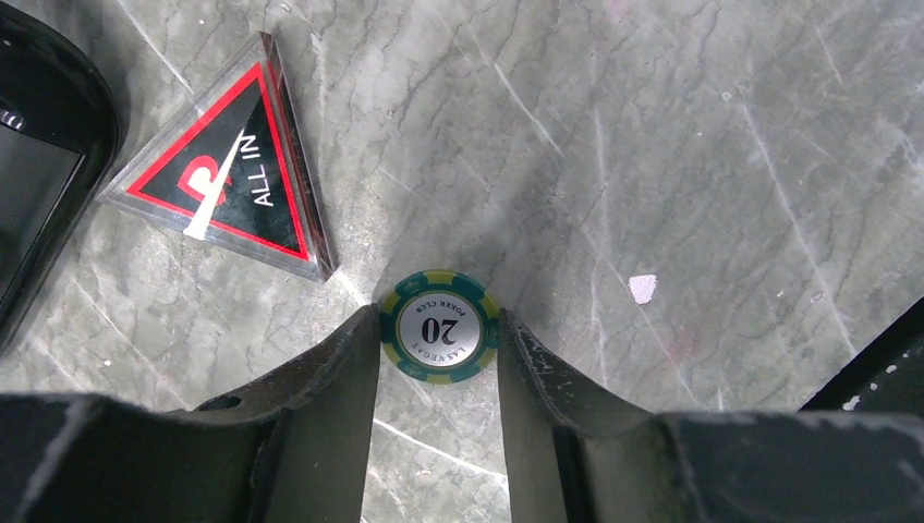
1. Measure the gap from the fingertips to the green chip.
6 millimetres
